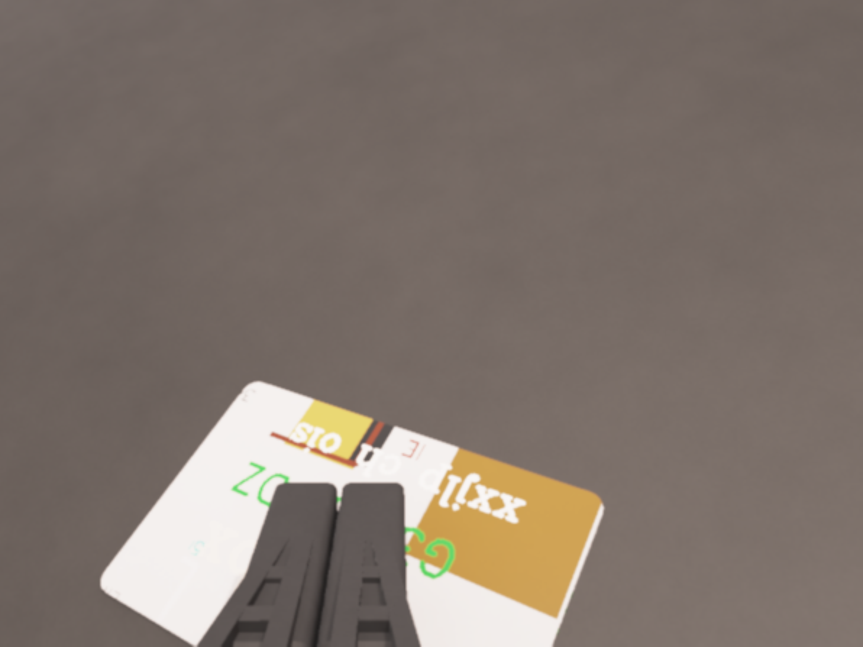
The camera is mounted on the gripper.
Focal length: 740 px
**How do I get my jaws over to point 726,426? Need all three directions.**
About 0.071 metres to the right, 0.015 metres up and 0.013 metres forward.

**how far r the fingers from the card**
0.023 metres.

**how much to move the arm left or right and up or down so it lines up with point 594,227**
Roughly 0.059 metres to the right and 0.046 metres up.

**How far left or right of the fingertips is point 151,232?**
Just about 0.068 metres to the left.

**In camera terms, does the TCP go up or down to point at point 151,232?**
Shift up, then it points at point 151,232.

